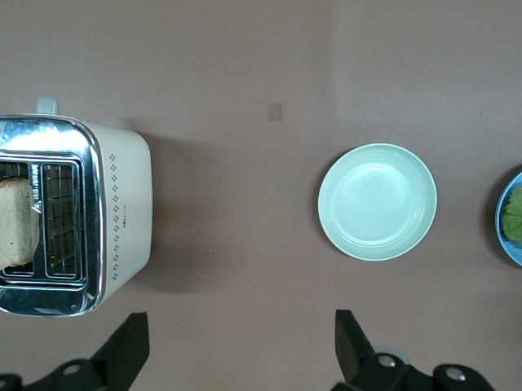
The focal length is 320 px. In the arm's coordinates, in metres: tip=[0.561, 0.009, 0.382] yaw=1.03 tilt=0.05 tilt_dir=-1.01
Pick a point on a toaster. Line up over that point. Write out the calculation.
Toaster: pixel (87, 171)
Going straight down, the gripper lands at: (263, 204)
Gap right in the picture ≈ -0.198 m
Gap up in the picture ≈ 0.070 m
Picture right, in the arm's axes = (cos(yaw), sin(yaw)) = (cos(1.03), sin(1.03)) = (0.515, 0.857)
Picture up, in the arm's axes = (-sin(yaw), cos(yaw)) = (-0.857, 0.515)
Move = gap right * picture right + gap up * picture up = -0.198 * (0.515, 0.857) + 0.070 * (-0.857, 0.515) = (-0.162, -0.134) m
New position = tip + move = (0.561, 0.009) + (-0.162, -0.134) = (0.399, -0.125) m
Length of the move = sqrt((-0.162)^2 + (-0.134)^2) = 0.210 m
Lined up already (within 0.02 m)? 0.210 >= 0.02, so no
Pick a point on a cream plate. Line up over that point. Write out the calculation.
Cream plate: pixel (378, 193)
Going straight down, the gripper lands at: (263, 204)
Gap right in the picture ≈ 0.197 m
Gap up in the picture ≈ 0.017 m
Picture right, in the arm's axes = (cos(yaw), sin(yaw)) = (cos(1.03), sin(1.03)) = (0.515, 0.857)
Picture up, in the arm's axes = (-sin(yaw), cos(yaw)) = (-0.857, 0.515)
Move = gap right * picture right + gap up * picture up = 0.197 * (0.515, 0.857) + 0.017 * (-0.857, 0.515) = (0.087, 0.178) m
New position = tip + move = (0.561, 0.009) + (0.087, 0.178) = (0.648, 0.187) m
Length of the move = sqrt(0.087^2 + 0.178^2) = 0.198 m
Lined up already (within 0.02 m)? 0.198 >= 0.02, so no
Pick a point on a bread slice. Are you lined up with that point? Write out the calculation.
Bread slice: pixel (19, 219)
Going straight down, the gripper lands at: (263, 204)
Gap right in the picture ≈ -0.287 m
Gap up in the picture ≈ 0.014 m, ignoring height (the point only appears below the landing spot because of the viewpoint)
Picture right, in the arm's axes = (cos(yaw), sin(yaw)) = (cos(1.03), sin(1.03)) = (0.515, 0.857)
Picture up, in the arm's axes = (-sin(yaw), cos(yaw)) = (-0.857, 0.515)
Move = gap right * picture right + gap up * picture up = -0.287 * (0.515, 0.857) + 0.014 * (-0.857, 0.515) = (-0.160, -0.239) m
New position = tip + move = (0.561, 0.009) + (-0.160, -0.239) = (0.401, -0.230) m
Length of the move = sqrt((-0.160)^2 + (-0.239)^2) = 0.288 m
Lined up (within 0.02 m)? 0.288 >= 0.02, so no
